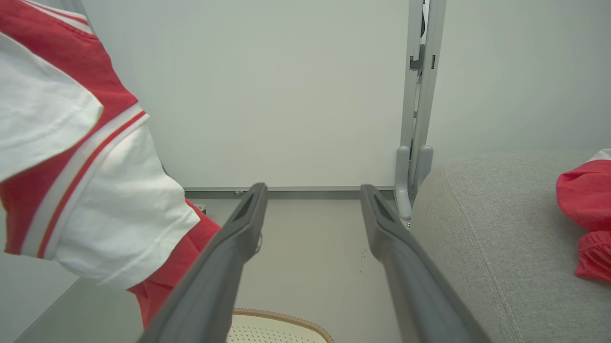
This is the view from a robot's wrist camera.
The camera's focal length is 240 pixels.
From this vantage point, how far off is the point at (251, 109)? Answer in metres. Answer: 0.785 m.
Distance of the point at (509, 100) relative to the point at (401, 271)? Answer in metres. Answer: 0.801 m.
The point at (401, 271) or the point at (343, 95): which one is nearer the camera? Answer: The point at (401, 271).
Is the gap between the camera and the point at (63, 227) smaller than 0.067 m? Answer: No.
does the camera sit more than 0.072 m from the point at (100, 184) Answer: Yes.
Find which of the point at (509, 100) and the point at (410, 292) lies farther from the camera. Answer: The point at (509, 100).
